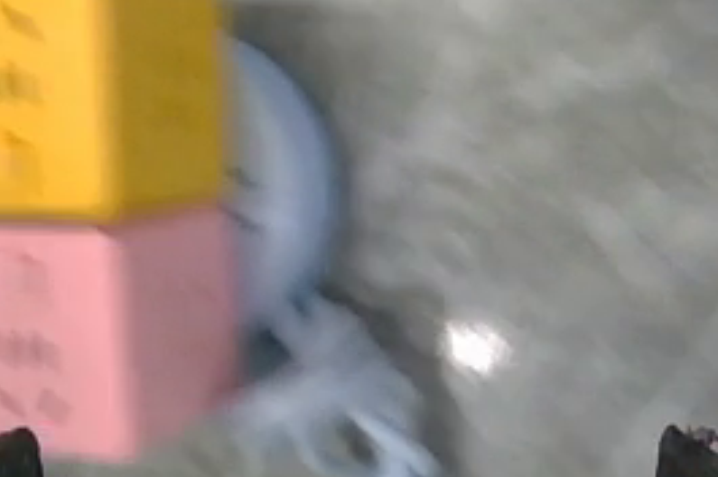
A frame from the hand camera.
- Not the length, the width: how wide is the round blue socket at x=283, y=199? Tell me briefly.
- 0.034 m or so.
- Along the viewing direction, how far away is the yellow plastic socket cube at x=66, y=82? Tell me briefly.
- Close to 0.247 m.
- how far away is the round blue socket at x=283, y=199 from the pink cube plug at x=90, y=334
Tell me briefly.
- 0.079 m
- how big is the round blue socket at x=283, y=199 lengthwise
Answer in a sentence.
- That's around 0.070 m.
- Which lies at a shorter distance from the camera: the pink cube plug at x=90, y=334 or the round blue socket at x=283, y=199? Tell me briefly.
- Closer: the pink cube plug
